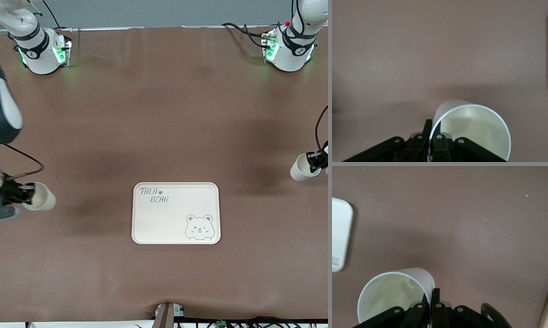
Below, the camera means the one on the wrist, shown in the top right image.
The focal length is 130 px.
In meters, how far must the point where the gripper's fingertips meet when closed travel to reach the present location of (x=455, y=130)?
0.057

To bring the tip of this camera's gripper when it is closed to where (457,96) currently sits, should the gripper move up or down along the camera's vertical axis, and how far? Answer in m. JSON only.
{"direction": "up", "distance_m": 0.030}

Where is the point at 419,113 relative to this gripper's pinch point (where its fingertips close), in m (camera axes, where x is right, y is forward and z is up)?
(-0.040, 0.132, -0.009)

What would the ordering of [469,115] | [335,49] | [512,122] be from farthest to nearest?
[512,122] → [335,49] → [469,115]

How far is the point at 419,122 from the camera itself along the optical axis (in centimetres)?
29.7

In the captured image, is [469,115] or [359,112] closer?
[469,115]

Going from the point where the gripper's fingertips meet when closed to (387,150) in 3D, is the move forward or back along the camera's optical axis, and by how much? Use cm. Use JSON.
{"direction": "back", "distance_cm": 6.3}

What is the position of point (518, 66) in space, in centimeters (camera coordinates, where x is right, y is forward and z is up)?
(18.6, 31.3, 3.9)

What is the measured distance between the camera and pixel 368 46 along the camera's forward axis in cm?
28.5

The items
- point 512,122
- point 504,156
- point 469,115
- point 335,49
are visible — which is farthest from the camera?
point 512,122

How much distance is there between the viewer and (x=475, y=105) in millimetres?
125

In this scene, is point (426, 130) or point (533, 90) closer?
point (426, 130)

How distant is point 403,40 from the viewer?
0.291m

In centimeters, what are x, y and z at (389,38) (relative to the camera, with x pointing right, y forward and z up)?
(-11.4, 28.8, 9.7)

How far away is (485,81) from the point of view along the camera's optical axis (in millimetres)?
307

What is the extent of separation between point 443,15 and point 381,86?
0.212m

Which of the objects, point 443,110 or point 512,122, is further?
point 512,122

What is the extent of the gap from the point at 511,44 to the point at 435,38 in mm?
181

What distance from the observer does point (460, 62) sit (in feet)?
0.990

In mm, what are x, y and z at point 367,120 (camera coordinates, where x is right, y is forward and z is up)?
(-163, 289, -84)

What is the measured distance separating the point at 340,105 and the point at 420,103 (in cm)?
17.3

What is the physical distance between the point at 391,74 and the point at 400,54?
4.7cm

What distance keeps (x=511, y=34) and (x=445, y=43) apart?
163 mm

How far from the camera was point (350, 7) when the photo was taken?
281 mm

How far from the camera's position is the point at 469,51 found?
30.3 centimetres

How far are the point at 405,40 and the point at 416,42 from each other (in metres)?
0.023

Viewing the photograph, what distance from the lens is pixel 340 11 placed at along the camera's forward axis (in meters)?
0.279
